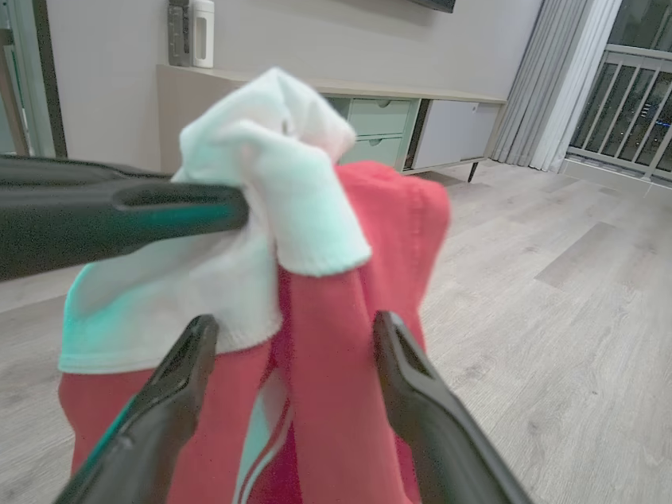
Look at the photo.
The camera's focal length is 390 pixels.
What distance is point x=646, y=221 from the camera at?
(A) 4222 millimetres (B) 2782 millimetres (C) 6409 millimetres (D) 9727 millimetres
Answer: (B) 2782 millimetres
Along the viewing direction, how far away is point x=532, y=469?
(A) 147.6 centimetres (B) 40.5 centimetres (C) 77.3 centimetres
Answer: (C) 77.3 centimetres
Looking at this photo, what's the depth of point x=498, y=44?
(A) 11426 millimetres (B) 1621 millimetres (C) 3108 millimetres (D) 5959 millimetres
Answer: (C) 3108 millimetres
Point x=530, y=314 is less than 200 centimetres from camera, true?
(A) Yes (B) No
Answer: (A) Yes
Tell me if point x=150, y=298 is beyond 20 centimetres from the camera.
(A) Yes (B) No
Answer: (B) No
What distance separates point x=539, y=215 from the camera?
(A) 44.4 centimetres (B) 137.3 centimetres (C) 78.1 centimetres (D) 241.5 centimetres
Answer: (D) 241.5 centimetres
